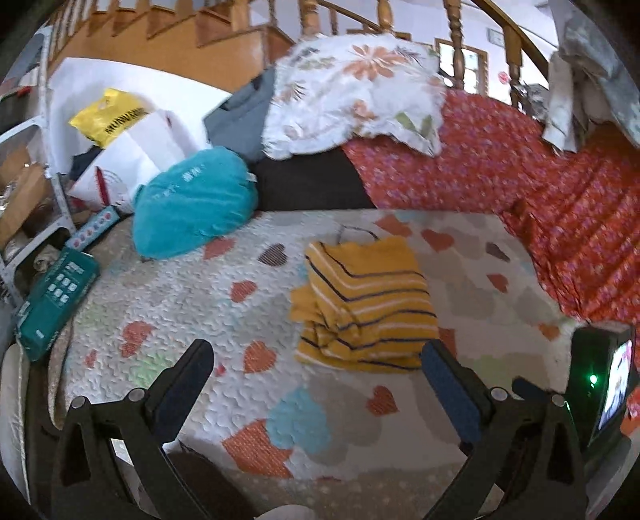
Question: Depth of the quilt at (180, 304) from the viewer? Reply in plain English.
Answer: The quilt at (180, 304) sits about 0.458 metres away.

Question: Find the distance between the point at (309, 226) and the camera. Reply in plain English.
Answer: Estimated at 0.647 metres.

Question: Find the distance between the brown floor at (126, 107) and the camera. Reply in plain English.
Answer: This photo doesn't show any brown floor.

